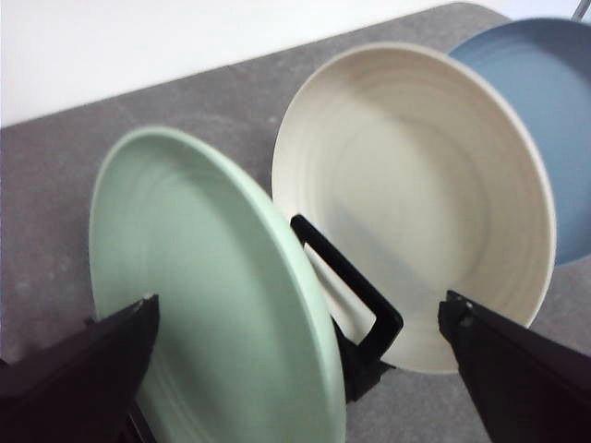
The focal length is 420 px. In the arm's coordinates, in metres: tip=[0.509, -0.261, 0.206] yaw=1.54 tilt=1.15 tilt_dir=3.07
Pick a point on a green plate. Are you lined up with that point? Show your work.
Green plate: pixel (208, 296)
Spot straight below the gripper: (291, 385)
Offset right in the picture: about -0.045 m
Offset up in the picture: about 0.060 m
Picture right, in the arm's axes = (cos(yaw), sin(yaw)) = (cos(1.54), sin(1.54)) = (0.031, 1.000)
Picture up, in the arm's axes = (-sin(yaw), cos(yaw)) = (-1.000, 0.031)
Move = offset right * picture right + offset up * picture up = -0.045 * (0.031, 1.000) + 0.060 * (-1.000, 0.031) = (-0.061, -0.043) m
New position = tip + move = (0.509, -0.261) + (-0.061, -0.043) = (0.448, -0.304) m
Length of the move = sqrt((-0.061)^2 + (-0.043)^2) = 0.075 m
Lined up (within 0.02 m)? 0.075 >= 0.02, so no
